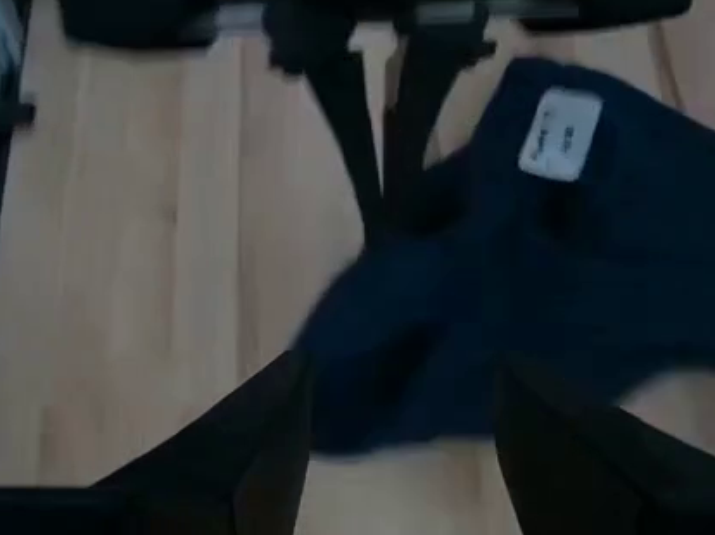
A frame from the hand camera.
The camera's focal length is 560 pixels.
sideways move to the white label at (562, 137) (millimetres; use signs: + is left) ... -113
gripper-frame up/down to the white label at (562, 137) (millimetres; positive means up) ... 18
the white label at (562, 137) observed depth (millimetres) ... 321
